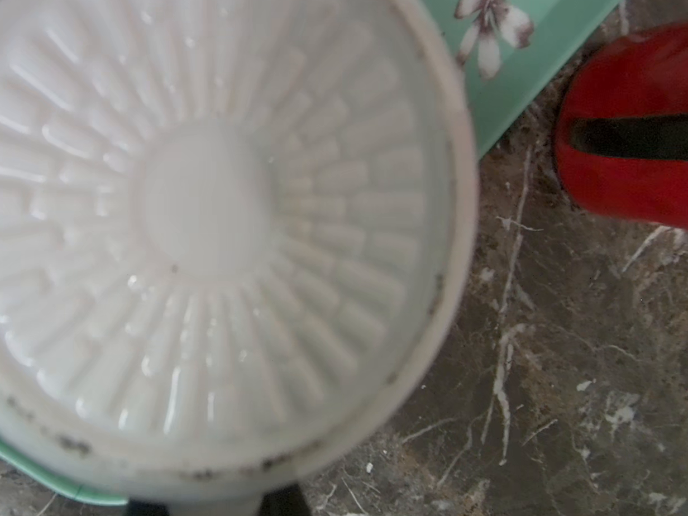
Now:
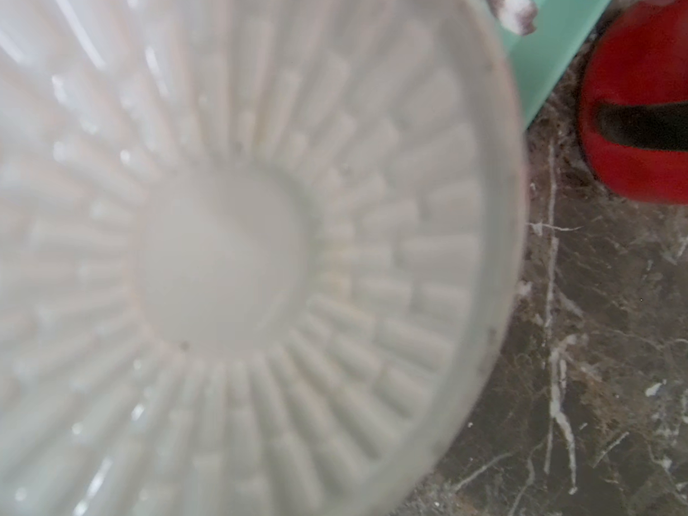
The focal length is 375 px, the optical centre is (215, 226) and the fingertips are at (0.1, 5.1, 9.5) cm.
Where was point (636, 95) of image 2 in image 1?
[604, 110]
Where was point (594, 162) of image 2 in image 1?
[563, 173]
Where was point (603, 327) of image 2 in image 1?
[549, 322]
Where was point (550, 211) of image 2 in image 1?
[519, 210]
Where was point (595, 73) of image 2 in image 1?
[574, 93]
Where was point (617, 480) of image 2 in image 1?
[541, 460]
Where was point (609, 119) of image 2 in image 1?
[579, 131]
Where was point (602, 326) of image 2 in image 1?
[548, 321]
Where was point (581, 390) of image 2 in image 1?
[522, 374]
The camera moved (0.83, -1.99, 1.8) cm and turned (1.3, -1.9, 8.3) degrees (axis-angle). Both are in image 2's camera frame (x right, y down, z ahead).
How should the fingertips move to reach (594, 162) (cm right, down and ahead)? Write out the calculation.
In image 1: (563, 173)
Lens distortion: small
Without the rotation = (563, 173) rotated by (-1.3, 1.9, -8.3) degrees = (574, 128)
Disparity in y = 128 - 162 = -34 px
Pixels from centre = 128 - 226 = -98 px
Depth = (focal length * move down - pixels from centre * move ahead) / disparity = (375 * (-1.99) - (-98) * 1.8) / (-34) = (-746.25 - (-176.4)) / (-34) = -569.85 / (-34) = 16.8 cm
Right of the camera: about 17.0 cm
Down from the camera: about -2.7 cm
Offset = (right, down, depth) - fingertips = (17.0, -2.7, 16.8) - (0.1, 5.1, 9.5) = (16.9, -7.8, 7.3) cm
Would the fingertips close on that exact spot? no
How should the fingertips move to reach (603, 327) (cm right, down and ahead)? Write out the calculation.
In image 1: (549, 322)
Lens distortion: small
Without the rotation = (549, 322) rotated by (-1.3, 1.9, -8.3) degrees = (585, 282)
Disparity in y = 282 - 327 = -45 px
Pixels from centre = 282 - 226 = 56 px
Depth = (focal length * move down - pixels from centre * move ahead) / disparity = (375 * (-1.99) - 56 * 1.8) / (-45) = (-746.25 - 100.8) / (-45) = -847.05 / (-45) = 18.8 cm
Right of the camera: about 19.5 cm
Down from the camera: about 4.8 cm
Offset = (right, down, depth) - fingertips = (19.5, 4.8, 18.8) - (0.1, 5.1, 9.5) = (19.4, -0.3, 9.3) cm
Would the fingertips close on that exact spot? no
